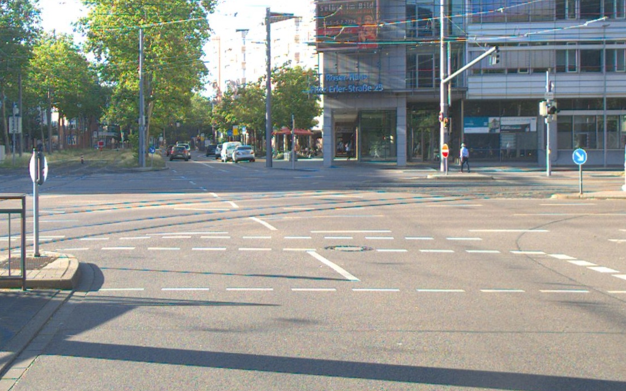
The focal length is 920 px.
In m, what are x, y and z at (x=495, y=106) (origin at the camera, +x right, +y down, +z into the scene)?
(12.26, -5.80, 63.43)

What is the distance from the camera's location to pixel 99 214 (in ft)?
68.7

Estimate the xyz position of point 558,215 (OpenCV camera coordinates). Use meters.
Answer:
(5.36, 0.40, 20.81)

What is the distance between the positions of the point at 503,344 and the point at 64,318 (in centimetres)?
385

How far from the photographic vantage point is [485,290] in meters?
10.4

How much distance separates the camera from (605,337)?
7.92 meters

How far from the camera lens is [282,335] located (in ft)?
25.4

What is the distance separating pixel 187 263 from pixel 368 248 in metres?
3.28

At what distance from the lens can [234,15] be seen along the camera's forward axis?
28.6 meters

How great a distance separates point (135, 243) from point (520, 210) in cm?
1059

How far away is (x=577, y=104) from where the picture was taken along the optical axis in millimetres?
62294

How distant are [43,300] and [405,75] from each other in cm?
5573

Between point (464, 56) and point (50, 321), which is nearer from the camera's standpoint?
point (50, 321)

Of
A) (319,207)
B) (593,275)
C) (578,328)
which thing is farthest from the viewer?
(319,207)

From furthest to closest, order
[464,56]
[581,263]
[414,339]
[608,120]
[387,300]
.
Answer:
[608,120], [464,56], [581,263], [387,300], [414,339]

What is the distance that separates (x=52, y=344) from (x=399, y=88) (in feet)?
186

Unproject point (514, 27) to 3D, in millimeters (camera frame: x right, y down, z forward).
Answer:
(13056, -10422, 60895)

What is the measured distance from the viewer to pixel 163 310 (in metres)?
8.69

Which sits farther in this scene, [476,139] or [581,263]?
[476,139]

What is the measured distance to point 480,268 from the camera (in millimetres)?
12178

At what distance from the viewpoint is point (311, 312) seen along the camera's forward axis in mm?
8723

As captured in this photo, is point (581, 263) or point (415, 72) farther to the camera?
point (415, 72)

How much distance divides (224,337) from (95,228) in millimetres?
10764
